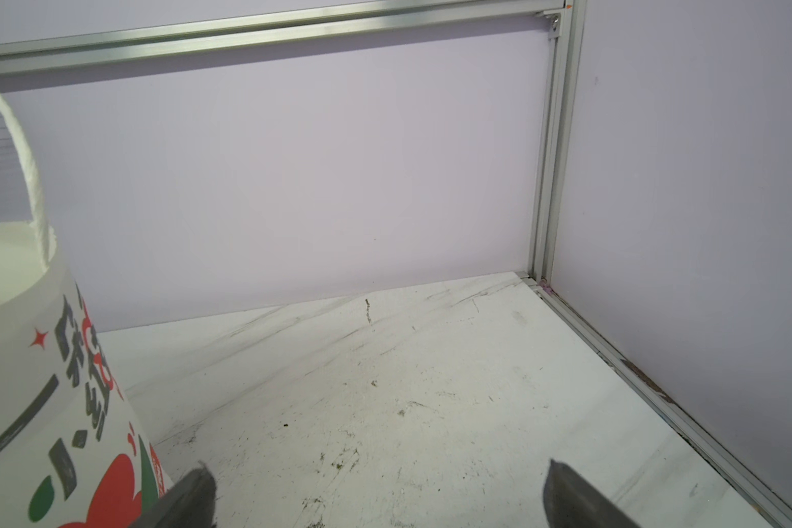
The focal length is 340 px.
Is the bag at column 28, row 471 less than 200 mm from where the fingers end? True or false? Answer: True
